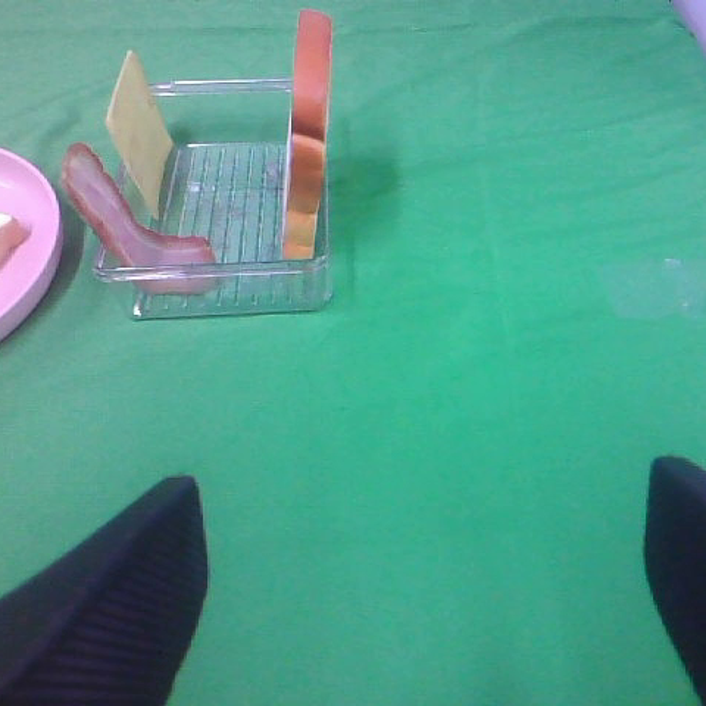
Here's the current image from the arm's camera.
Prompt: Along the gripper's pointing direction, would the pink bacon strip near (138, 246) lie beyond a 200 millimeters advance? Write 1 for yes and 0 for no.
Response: 1

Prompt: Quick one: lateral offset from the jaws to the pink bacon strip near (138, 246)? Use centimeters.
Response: left 16.0 centimeters

